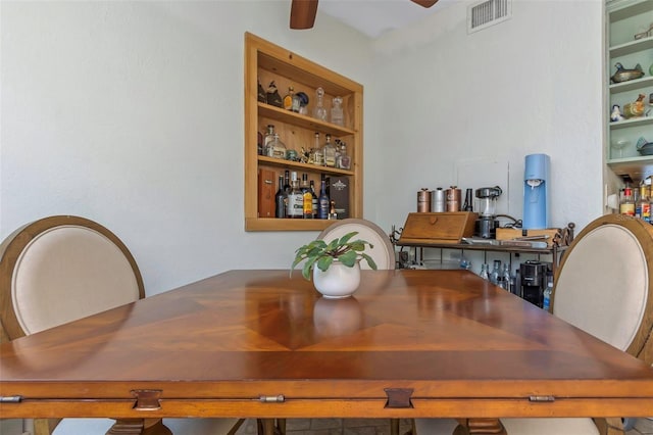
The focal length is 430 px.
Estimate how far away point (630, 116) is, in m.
2.251
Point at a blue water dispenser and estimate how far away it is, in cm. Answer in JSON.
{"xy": [536, 192], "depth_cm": 227.6}
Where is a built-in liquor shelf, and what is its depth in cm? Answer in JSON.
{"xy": [297, 135], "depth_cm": 291.5}
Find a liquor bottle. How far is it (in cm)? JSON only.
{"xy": [295, 199], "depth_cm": 269.8}
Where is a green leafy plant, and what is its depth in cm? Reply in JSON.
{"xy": [332, 253], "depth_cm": 126.8}
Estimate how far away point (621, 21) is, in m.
2.329
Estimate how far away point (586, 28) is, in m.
2.218
